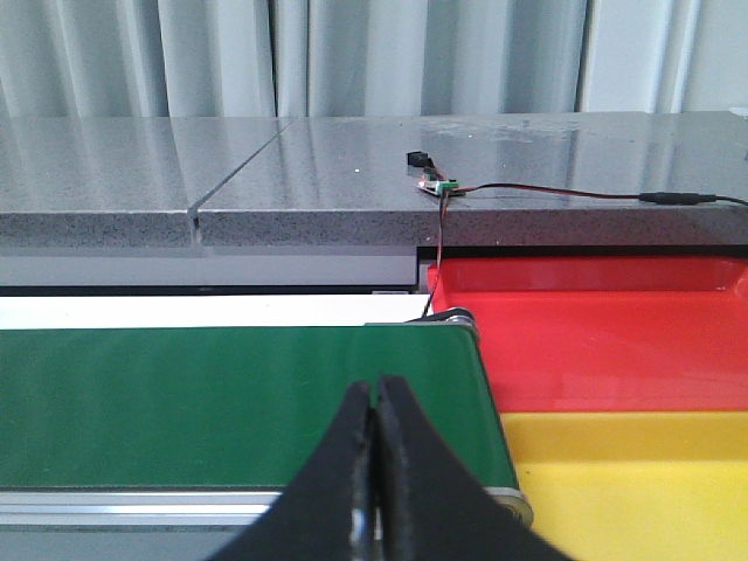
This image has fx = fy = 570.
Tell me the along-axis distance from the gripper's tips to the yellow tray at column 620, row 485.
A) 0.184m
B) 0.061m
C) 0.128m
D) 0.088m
A
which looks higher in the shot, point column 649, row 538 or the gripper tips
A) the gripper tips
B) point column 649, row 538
A
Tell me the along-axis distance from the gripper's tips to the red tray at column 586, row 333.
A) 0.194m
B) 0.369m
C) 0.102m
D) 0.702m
B
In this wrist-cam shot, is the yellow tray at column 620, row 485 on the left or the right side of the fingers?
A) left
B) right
B
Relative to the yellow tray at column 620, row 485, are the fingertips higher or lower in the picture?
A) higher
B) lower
A
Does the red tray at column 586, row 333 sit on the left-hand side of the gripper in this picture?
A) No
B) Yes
A
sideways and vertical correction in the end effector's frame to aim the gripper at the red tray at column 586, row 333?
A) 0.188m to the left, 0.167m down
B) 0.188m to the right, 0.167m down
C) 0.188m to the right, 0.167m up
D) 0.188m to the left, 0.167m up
B
